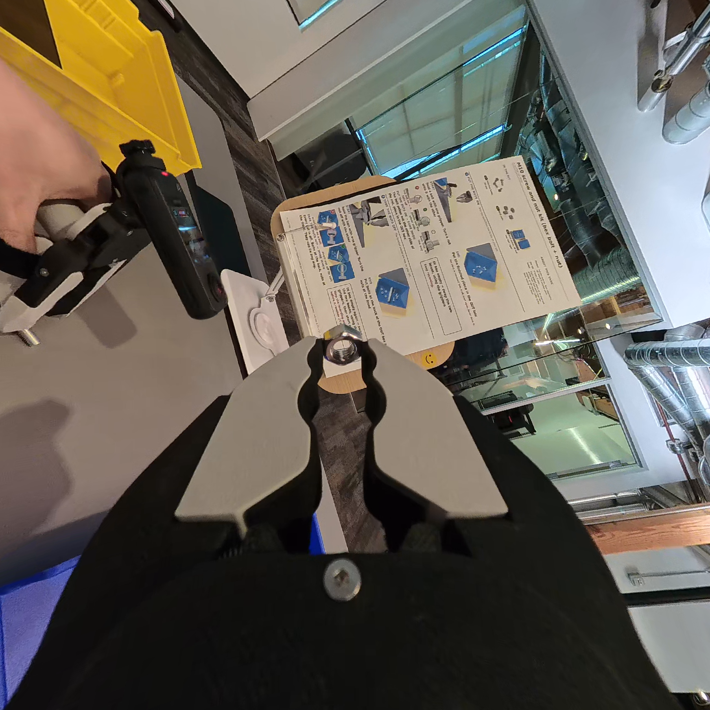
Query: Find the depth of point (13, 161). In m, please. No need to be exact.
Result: It's roughly 0.2 m from the lens.
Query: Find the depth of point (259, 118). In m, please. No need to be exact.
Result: It's roughly 3.0 m from the lens.
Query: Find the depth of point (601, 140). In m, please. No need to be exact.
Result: It's roughly 2.3 m from the lens.
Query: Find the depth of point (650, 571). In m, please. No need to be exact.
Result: It's roughly 3.8 m from the lens.
